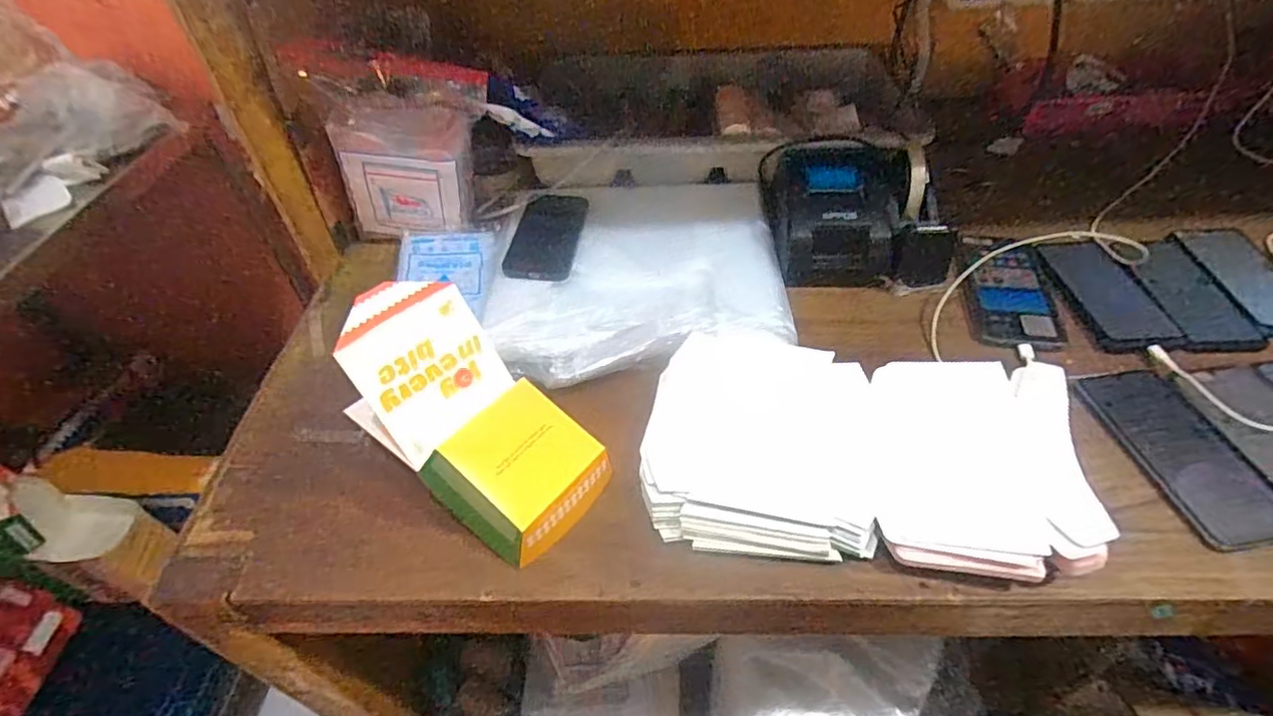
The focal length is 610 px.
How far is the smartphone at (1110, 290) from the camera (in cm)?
62.3
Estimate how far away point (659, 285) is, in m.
0.647
